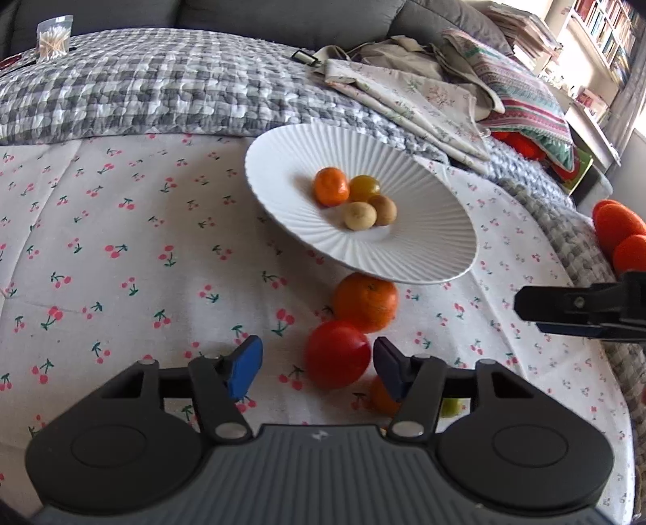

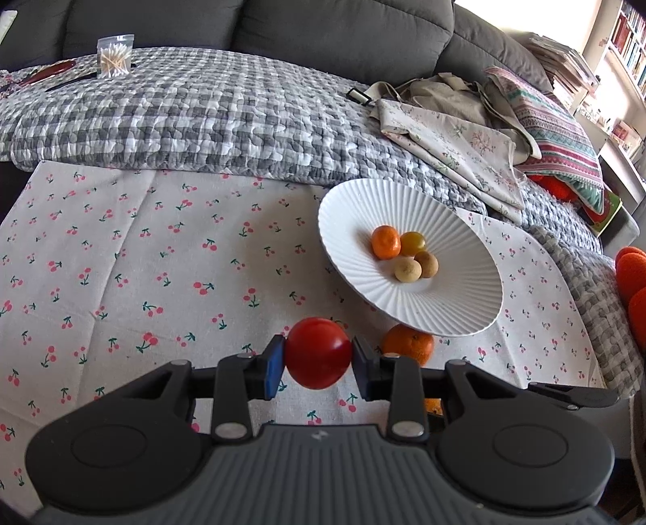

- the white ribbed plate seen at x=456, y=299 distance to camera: 28.6 cm.
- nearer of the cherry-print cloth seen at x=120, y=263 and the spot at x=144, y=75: The cherry-print cloth seen at x=120, y=263.
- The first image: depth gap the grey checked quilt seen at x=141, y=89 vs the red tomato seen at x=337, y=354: 9.2 cm.
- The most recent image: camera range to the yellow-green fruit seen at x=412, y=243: 31.4 cm.
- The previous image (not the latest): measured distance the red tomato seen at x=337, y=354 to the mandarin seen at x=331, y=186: 14.7 cm.
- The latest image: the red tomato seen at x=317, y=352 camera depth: 13.6 cm.
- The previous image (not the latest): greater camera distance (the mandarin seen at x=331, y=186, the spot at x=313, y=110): The spot at x=313, y=110.
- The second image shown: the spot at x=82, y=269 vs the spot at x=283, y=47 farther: The spot at x=283, y=47.
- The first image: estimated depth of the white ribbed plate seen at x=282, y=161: 25.4 cm.
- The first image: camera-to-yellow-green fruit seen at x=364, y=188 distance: 26.9 cm.
